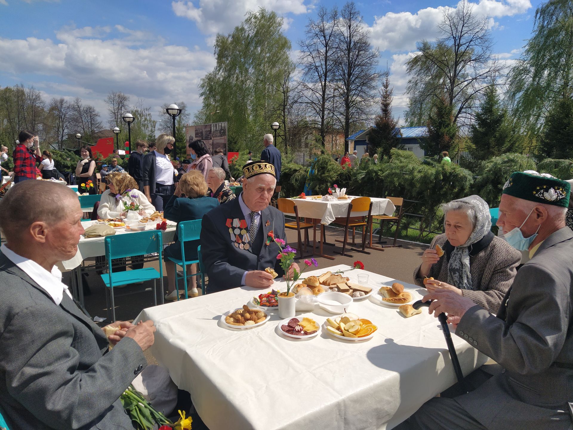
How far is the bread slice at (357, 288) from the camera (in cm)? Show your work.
Edges: (346, 283), (371, 289)
Actual size ≈ 16.4 cm
Apparent size = √((371 - 346)² + (289 - 283)²) = 26 px
Focal length ≈ 360 px
Depth = focal length × actual size / apparent size = 360 × 16.4 / 26 = 227.1 cm
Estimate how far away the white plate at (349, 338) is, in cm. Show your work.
Edges: (323, 325), (372, 336)
Actual size ≈ 23.6 cm
Apparent size = √((372 - 323)² + (336 - 325)²) = 50 px
Depth = focal length × actual size / apparent size = 360 × 23.6 / 50 = 169.9 cm
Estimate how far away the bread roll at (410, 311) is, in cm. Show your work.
Edges: (403, 315), (420, 309)
Actual size ≈ 10.2 cm
Apparent size = √((420 - 403)² + (315 - 309)²) = 18 px
Depth = focal length × actual size / apparent size = 360 × 10.2 / 18 = 204.0 cm
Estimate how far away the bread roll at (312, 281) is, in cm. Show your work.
Edges: (302, 281), (319, 281)
Actual size ≈ 10.9 cm
Apparent size = 319 - 302 = 17 px
Depth = focal length × actual size / apparent size = 360 × 10.9 / 17 = 230.8 cm
